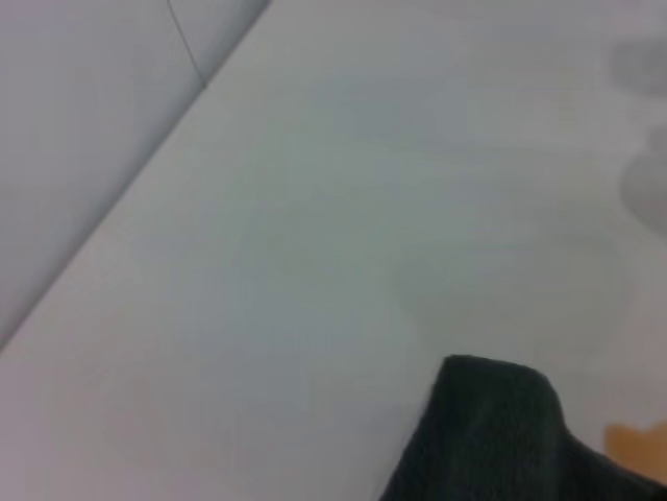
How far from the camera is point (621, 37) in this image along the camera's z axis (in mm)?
378

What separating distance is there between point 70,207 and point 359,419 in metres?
0.22

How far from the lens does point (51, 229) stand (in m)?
0.36

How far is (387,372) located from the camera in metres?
0.27

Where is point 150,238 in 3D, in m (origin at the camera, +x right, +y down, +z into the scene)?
(-0.097, -0.008, 0.350)

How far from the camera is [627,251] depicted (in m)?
0.28

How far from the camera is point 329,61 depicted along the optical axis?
0.43 metres

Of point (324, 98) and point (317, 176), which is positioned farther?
point (324, 98)

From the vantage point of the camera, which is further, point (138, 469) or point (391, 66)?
point (391, 66)

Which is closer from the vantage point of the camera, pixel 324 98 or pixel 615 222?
pixel 615 222

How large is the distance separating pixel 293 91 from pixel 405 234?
152mm

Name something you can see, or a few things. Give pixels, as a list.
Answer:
- rag [500, 439]

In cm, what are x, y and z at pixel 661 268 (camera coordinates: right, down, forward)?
(14.1, 0.7, 27.1)

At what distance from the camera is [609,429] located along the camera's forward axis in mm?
231

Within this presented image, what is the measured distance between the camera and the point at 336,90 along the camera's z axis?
405 millimetres

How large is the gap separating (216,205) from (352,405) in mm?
151

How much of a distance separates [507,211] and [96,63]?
25.0 centimetres

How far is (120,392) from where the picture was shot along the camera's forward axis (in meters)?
0.29
